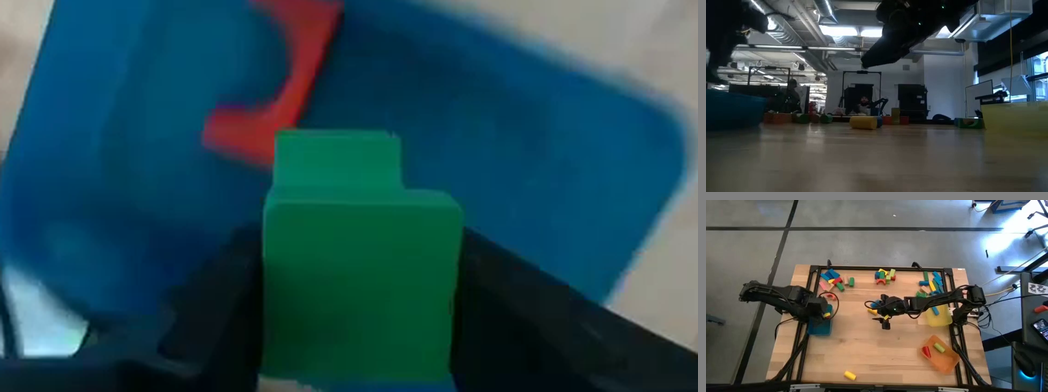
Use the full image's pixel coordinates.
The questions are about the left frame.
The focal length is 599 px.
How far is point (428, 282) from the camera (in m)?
0.090
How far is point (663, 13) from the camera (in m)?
0.227
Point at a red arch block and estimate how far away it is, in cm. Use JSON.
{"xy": [300, 65], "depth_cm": 18.8}
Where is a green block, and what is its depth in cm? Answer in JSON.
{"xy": [358, 262], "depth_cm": 8.9}
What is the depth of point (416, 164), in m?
0.208
